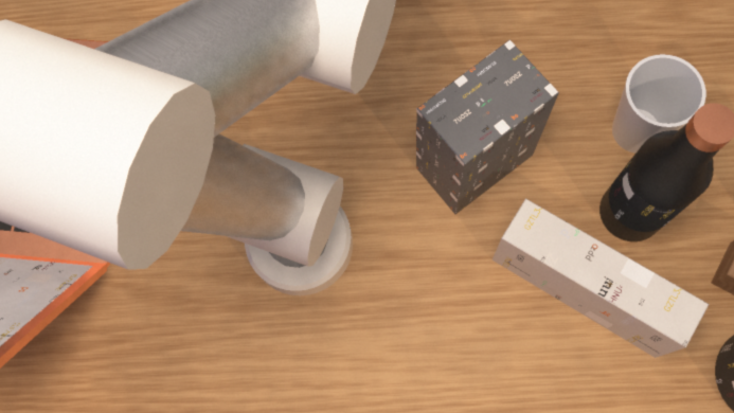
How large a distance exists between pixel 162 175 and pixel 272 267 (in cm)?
45.4

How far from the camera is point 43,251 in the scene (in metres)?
0.799

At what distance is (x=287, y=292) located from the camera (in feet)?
2.537

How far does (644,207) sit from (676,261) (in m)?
0.120

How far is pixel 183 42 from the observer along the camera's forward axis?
1.121ft

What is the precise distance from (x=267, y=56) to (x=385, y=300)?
0.439 m

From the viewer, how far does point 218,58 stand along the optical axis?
0.350 metres

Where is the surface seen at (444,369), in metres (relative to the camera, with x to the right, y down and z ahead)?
(0.071, 0.148, 0.761)

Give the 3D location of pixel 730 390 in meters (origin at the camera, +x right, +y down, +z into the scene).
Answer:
(0.310, 0.157, 0.712)

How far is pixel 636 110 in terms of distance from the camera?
0.714m

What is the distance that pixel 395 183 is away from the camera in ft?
2.660

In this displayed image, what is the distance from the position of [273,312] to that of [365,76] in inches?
14.86

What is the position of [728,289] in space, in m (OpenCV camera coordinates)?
(0.330, 0.076, 0.759)

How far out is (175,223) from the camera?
34.0 centimetres

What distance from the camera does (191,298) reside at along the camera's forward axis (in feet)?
2.596

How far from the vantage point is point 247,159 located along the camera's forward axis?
47.6 centimetres
